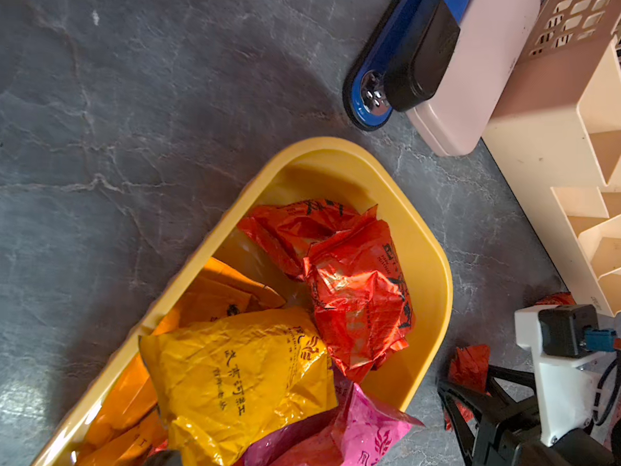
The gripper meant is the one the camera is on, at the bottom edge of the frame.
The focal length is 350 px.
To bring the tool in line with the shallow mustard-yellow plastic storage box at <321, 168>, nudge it left.
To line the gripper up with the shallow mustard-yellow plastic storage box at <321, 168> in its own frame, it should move 17 millimeters to the left and 42 millimeters up.
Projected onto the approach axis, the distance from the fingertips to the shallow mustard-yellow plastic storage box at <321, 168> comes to 147 millimeters.
